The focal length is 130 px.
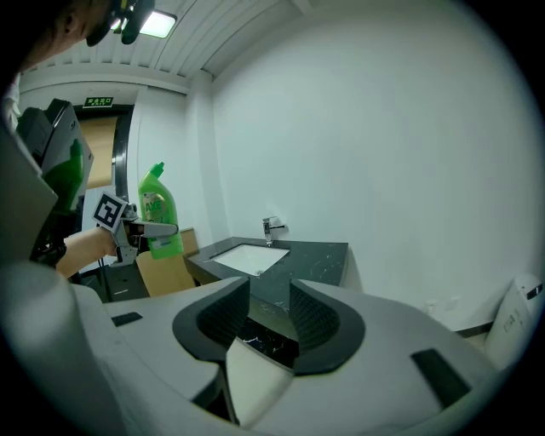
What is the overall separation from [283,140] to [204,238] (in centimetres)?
105.0

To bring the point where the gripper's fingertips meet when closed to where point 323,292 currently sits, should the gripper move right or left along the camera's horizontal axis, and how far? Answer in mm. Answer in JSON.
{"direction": "right", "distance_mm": 42}

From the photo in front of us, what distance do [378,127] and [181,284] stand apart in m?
1.854

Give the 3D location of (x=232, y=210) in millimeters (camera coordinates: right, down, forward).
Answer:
(-360, -45, 1123)

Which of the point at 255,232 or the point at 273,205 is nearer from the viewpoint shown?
the point at 273,205

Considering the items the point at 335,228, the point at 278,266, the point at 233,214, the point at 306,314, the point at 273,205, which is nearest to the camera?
the point at 306,314

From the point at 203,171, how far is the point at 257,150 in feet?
1.743

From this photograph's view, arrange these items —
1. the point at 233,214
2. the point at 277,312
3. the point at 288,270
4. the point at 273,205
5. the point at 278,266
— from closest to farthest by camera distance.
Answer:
the point at 277,312
the point at 288,270
the point at 278,266
the point at 273,205
the point at 233,214

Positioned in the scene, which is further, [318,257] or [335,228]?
[335,228]

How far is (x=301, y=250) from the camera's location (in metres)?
0.655

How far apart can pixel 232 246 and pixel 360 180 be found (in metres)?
0.904

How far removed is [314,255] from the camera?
1.873ft

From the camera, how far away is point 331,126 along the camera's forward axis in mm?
560

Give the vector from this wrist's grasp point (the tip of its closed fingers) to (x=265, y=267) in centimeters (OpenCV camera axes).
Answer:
(-2.3, 18.0, 44.2)

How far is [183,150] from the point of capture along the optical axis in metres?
1.129

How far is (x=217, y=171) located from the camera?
44.35 inches

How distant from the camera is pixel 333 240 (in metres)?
0.680

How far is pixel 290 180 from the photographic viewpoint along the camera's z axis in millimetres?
762

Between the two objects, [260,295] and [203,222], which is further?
[203,222]

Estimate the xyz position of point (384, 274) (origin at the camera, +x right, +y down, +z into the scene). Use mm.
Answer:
(616, 323, 533)

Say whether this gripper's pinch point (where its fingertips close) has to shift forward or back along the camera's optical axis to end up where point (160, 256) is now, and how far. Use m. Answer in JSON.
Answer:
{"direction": "forward", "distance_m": 0.127}

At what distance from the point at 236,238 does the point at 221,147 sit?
0.845 metres

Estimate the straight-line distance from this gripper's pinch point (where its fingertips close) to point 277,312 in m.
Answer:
0.308

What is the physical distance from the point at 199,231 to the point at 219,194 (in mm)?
412

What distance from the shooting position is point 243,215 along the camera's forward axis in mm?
1052

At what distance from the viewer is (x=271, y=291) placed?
37.6 centimetres

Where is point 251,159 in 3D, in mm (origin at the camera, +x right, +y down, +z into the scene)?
(-151, -415, 897)
